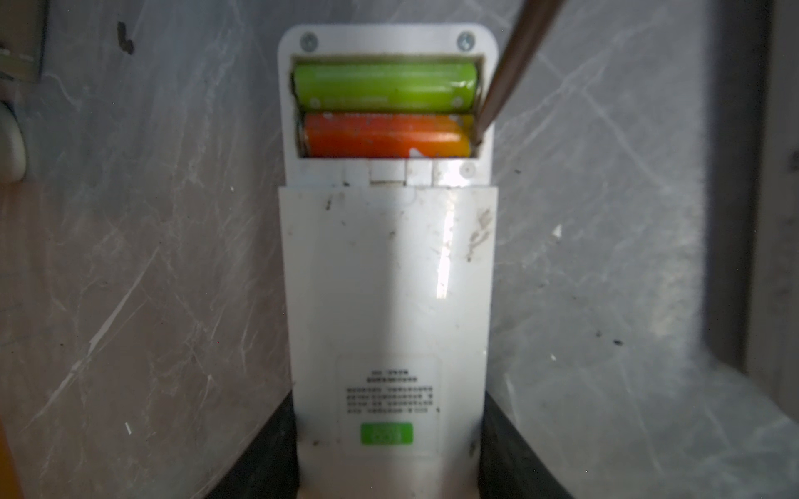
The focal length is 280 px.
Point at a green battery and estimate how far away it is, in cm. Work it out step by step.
Location: (403, 87)
Endpoints: (294, 88), (476, 87)
Apparent size = √((476 − 294)² + (88 − 87)²) = 182 px
Real size ≈ 4.3 cm
Depth = focal length × real size / apparent size = 280 × 4.3 / 182 = 6.6 cm
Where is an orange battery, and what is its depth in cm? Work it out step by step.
Location: (334, 134)
Endpoints: (300, 134), (468, 137)
Apparent size = √((468 − 300)² + (137 − 134)²) = 168 px
Real size ≈ 4.2 cm
Depth = focal length × real size / apparent size = 280 × 4.2 / 168 = 7.0 cm
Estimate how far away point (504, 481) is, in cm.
6.9
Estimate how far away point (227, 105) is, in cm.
11.1
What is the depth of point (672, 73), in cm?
6.3
